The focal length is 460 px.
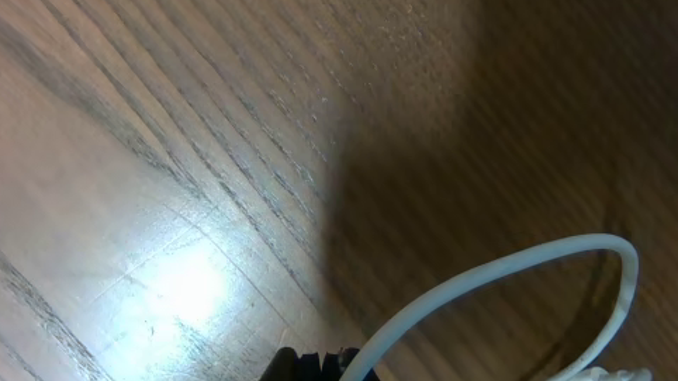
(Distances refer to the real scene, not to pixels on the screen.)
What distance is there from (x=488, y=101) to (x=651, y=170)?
5.4 centimetres

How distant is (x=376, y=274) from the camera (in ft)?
0.474

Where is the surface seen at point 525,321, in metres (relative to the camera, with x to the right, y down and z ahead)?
(0.060, 0.042, 0.147)

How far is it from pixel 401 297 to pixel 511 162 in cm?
5.4

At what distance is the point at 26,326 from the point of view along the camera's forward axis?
0.146 metres

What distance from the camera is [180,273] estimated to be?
14.4 cm

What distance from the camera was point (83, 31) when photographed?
0.135 meters

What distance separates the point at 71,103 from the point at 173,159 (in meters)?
0.036

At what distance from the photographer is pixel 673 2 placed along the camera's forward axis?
0.136m

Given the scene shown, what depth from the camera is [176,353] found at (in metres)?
0.147

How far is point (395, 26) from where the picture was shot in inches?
5.35

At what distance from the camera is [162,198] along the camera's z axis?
141mm

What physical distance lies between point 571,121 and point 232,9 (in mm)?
106

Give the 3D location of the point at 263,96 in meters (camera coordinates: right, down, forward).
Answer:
(-0.023, -0.028, 0.138)

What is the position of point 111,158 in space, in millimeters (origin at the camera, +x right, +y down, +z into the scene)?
(-71, -10, 139)

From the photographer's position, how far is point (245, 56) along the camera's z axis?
0.137m

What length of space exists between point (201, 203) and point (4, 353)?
0.287ft

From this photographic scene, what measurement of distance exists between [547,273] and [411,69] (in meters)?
0.076
